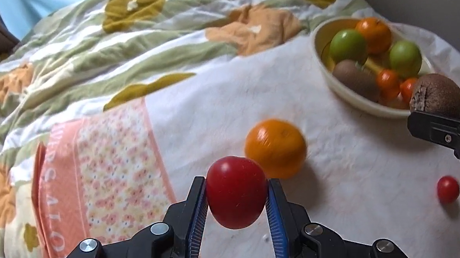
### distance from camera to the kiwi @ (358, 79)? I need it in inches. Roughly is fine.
9 inches

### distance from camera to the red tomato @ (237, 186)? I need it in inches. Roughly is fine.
4 inches

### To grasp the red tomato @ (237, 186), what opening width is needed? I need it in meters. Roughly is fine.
0.03 meters

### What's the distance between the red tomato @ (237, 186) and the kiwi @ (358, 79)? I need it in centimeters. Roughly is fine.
21 centimeters

